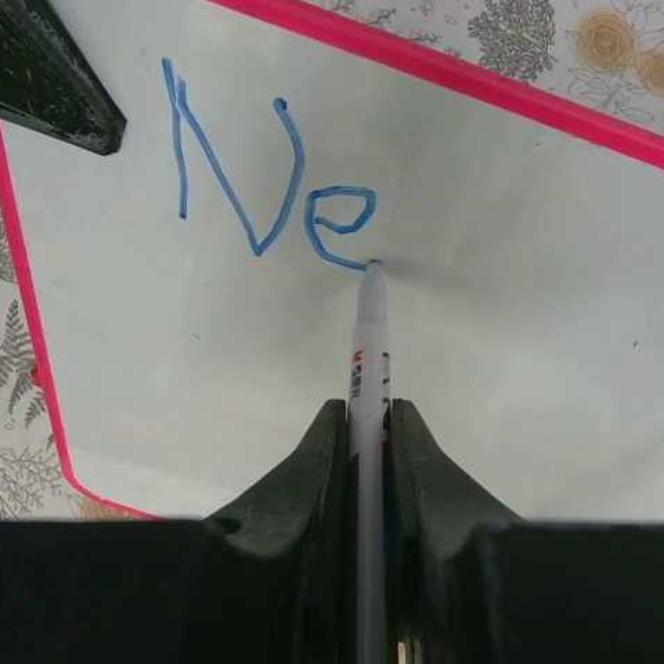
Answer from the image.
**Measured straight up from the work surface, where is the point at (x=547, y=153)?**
23.2 centimetres.

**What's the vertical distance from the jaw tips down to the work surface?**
22.4 centimetres.

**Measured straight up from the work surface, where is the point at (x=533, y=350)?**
18.7 centimetres.

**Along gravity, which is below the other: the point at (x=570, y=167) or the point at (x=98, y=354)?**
The point at (x=98, y=354).

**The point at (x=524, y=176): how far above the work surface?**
22.6 centimetres.

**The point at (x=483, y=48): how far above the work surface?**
0.0 centimetres.

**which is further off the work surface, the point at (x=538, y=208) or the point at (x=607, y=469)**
The point at (x=538, y=208).

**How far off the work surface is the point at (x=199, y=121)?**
21.4 centimetres.

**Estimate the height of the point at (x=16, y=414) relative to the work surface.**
0.0 centimetres.

